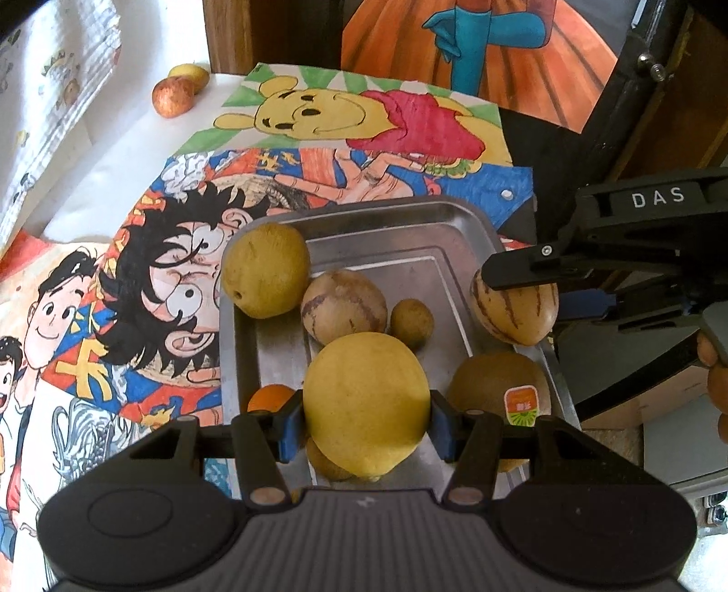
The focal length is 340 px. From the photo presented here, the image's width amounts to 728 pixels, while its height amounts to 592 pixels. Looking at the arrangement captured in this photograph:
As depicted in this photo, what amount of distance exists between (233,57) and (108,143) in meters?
0.229

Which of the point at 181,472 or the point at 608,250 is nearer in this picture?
the point at 181,472

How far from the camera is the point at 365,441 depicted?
0.369 ft

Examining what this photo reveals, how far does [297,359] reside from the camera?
0.202 metres

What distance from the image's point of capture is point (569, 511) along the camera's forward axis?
0.156 ft

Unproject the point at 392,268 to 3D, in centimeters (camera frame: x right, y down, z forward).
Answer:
(1.9, -3.3, 23.8)

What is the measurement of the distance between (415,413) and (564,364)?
0.932m

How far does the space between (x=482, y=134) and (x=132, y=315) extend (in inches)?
16.76

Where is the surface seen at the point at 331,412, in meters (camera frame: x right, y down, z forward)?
(-0.012, 0.034, 0.116)

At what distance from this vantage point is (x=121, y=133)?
1.047 feet

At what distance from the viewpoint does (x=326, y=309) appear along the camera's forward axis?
18.0 cm

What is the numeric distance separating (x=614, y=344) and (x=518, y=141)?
53.9 centimetres

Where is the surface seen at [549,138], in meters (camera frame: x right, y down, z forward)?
(0.453, -0.437, 0.658)

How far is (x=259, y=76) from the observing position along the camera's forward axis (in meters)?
0.390

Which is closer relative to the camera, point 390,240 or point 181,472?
point 181,472

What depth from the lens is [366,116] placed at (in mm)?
359

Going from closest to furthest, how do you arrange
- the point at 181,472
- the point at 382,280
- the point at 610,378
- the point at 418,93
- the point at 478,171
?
the point at 181,472 → the point at 382,280 → the point at 478,171 → the point at 418,93 → the point at 610,378

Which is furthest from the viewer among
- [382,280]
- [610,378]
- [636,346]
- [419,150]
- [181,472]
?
[610,378]

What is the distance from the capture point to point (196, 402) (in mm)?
181

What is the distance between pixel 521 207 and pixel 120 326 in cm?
33.9

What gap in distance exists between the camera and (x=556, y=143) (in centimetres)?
66.6

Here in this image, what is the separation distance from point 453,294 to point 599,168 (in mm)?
834
